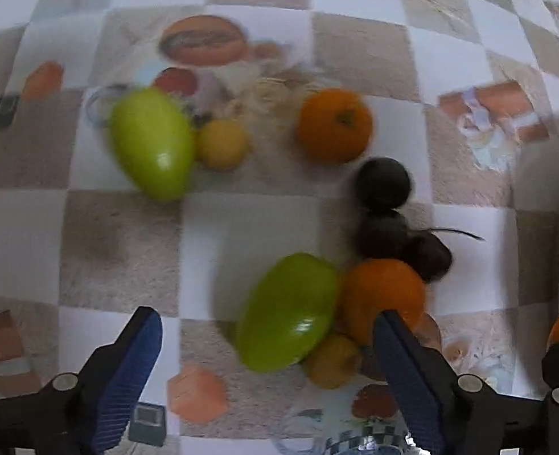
Question: Identify whichever of the surface at (306,73) and the small tan fruit seen at (332,361) lies farther from the camera. Answer in a sentence.
Answer: Given the surface at (306,73) and the small tan fruit seen at (332,361), the farther one from the lens is the surface at (306,73).

Question: For this image, determine the depth of the large oval green mango seen at (287,321). Report lengths in cm. No need to be exact. Answer in a sentence.
Answer: Measured from the camera, the large oval green mango seen at (287,321) is 13 cm away.

Question: Please report the distance between the lens and the surface at (90,196). Report lengths in cm. No need to be exact. Answer in a sentence.
Answer: The estimated depth of the surface at (90,196) from the camera is 16 cm.

Question: Not the pixel distance, the real one: how far is the large oval green mango seen at (287,321) from the small tan fruit seen at (332,361), in cm? No need to be exact. Reply in plain English.
Answer: Straight-line distance, the large oval green mango seen at (287,321) to the small tan fruit seen at (332,361): 3 cm.

